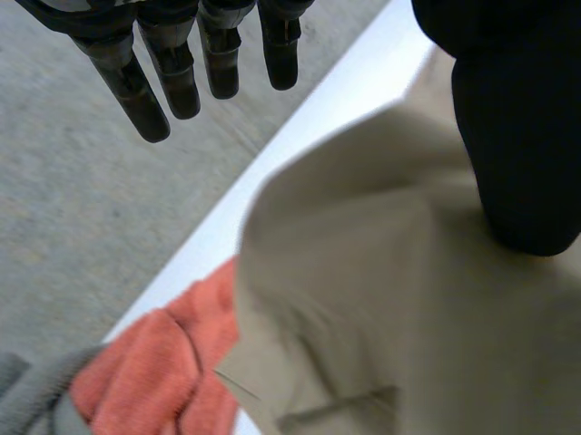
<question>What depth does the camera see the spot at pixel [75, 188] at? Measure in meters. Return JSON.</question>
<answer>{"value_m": 0.460}</answer>
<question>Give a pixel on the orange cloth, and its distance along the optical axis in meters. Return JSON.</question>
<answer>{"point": [153, 372], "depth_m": 0.255}</answer>
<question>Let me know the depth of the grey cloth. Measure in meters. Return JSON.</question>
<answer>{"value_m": 0.259}</answer>
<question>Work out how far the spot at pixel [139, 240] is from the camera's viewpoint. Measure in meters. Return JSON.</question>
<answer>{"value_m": 0.505}</answer>
